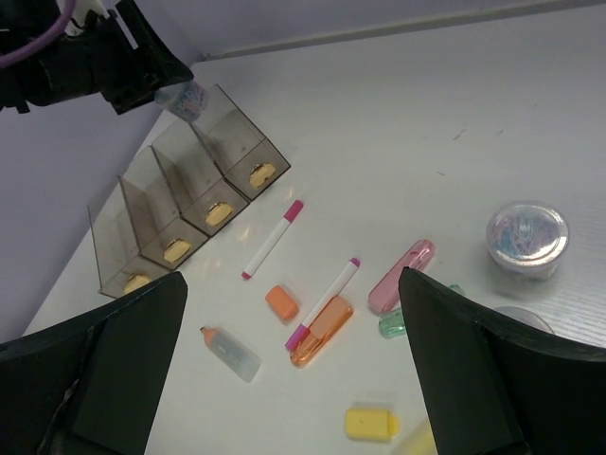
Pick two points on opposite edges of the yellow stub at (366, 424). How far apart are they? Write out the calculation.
True size ≈ 4.6 cm
Edges: (345, 423), (398, 426)
Apparent size = √((398 - 345)² + (426 - 423)²) = 53 px
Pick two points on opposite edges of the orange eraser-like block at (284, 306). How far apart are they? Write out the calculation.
True size ≈ 4.3 cm
Edges: (271, 289), (293, 318)
Apparent size = √((293 - 271)² + (318 - 289)²) = 36 px
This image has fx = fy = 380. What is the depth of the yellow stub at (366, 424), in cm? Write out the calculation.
Distance from the camera = focal length · true size / apparent size = 380 · 4.6 / 53 = 33.0 cm
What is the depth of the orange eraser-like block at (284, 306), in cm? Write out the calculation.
Distance from the camera = focal length · true size / apparent size = 380 · 4.3 / 36 = 45.4 cm
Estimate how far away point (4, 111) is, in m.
0.618
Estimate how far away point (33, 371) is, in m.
0.066
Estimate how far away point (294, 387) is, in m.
0.382
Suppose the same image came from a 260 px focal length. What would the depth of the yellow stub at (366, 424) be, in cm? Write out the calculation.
Distance from the camera = focal length · true size / apparent size = 260 · 4.6 / 53 = 22.6 cm
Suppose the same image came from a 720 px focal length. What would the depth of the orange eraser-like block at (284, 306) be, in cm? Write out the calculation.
Distance from the camera = focal length · true size / apparent size = 720 · 4.3 / 36 = 86.0 cm
